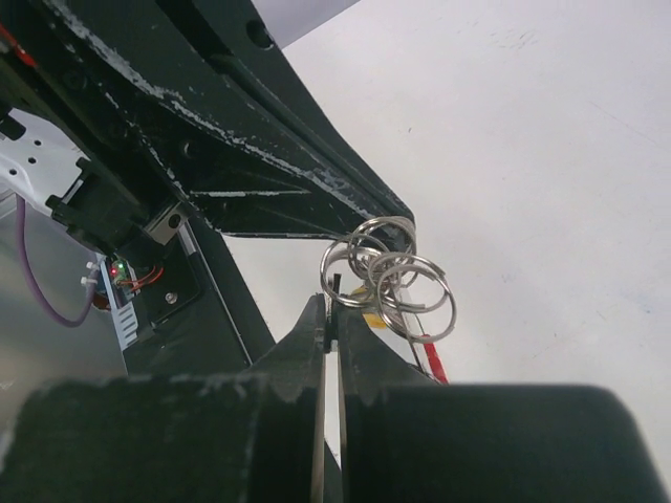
depth of point column 644, row 39: 48.7 centimeters
range to point column 539, row 48: 52.6 centimeters
camera depth of point column 362, row 189: 13.9 centimeters
depth at point column 218, row 260: 50.6 centimeters
distance from point column 644, row 39 to point column 539, row 48: 11.3 centimeters
distance from camera to point column 537, row 72: 50.8 centimeters
point column 588, row 86 z distance from camera: 47.8 centimeters
